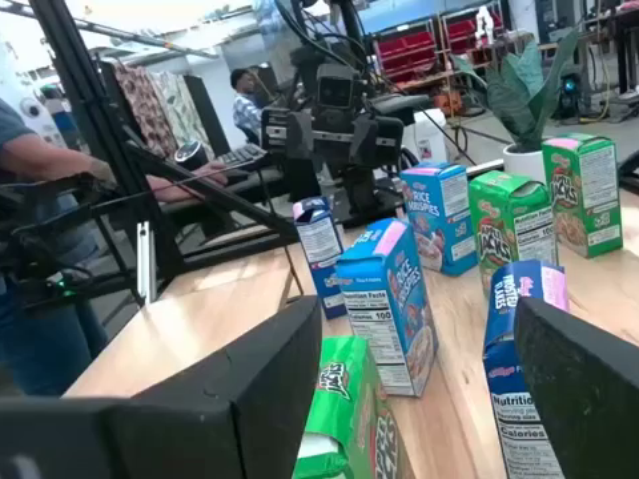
what sideways move puts the gripper in line with the green cereal box located at (x=510, y=198)? No need to be exact. -> The left/right gap between the gripper fingers and the green cereal box located at (x=510, y=198) measures 9 cm to the right.
Determine if the end effector, advanced 10 cm along its pointing direction, would still be short of the green cereal box located at (x=510, y=198). -> yep
Is 36 cm more than the distance from the fingertips to the blue cereal box located at (x=380, y=273)? -> yep
